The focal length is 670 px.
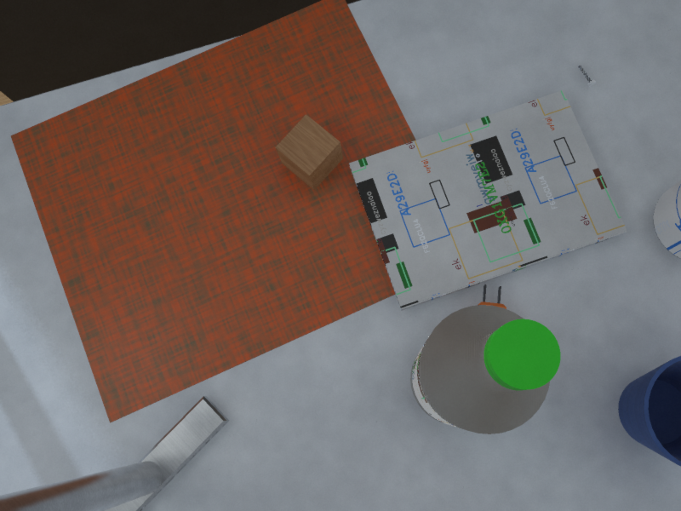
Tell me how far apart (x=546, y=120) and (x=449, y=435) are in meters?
0.297

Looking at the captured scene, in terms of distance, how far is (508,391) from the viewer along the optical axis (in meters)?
0.320

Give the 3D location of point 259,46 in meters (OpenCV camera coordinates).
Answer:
(-0.080, -0.206, 0.660)

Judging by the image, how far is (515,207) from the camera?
0.597 metres

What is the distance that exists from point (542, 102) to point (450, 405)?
1.149ft

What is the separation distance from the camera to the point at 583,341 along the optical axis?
0.579 meters

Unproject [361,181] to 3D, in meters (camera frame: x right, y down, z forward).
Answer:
(0.019, -0.067, 0.612)

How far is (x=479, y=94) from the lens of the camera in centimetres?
63.5

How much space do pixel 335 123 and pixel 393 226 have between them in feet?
0.388

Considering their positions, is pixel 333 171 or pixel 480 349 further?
pixel 333 171

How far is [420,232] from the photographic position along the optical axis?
598 millimetres

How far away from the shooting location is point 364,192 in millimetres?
609

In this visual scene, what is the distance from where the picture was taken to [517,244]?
590mm

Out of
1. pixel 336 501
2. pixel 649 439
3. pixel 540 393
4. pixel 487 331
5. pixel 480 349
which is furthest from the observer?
pixel 336 501

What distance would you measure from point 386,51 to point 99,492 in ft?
1.508

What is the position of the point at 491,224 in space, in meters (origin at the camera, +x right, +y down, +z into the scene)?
(0.135, -0.028, 0.595)

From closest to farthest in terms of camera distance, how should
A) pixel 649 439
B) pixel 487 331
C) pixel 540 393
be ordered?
1. pixel 487 331
2. pixel 540 393
3. pixel 649 439

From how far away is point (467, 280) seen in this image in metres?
0.586

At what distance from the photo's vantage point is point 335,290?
0.602 m

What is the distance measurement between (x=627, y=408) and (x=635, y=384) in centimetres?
2.0

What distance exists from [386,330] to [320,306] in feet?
0.205

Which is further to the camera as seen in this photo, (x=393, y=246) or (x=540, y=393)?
(x=393, y=246)

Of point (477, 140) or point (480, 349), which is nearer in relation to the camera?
point (480, 349)
